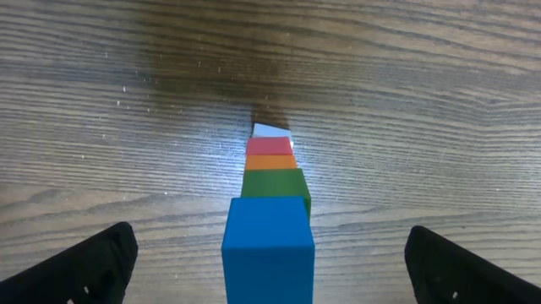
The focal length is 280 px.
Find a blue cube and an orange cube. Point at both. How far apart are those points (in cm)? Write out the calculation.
Blue cube: pixel (267, 245), depth: about 8.3 cm
Orange cube: pixel (258, 161), depth: about 13.7 cm
Gap in the image plane: about 2.4 cm
Depth gap = 13.7 - 8.3 = 5.4 cm
Straight-line distance = sqrt(gap in the image plane^2 + depth gap^2) = sqrt(2.4^2 + 5.4^2) = 5.9 cm
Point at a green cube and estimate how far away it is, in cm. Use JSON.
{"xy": [265, 182], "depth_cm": 11.6}
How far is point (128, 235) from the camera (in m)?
0.094
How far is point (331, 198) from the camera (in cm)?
21.7
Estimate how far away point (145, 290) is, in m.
0.245
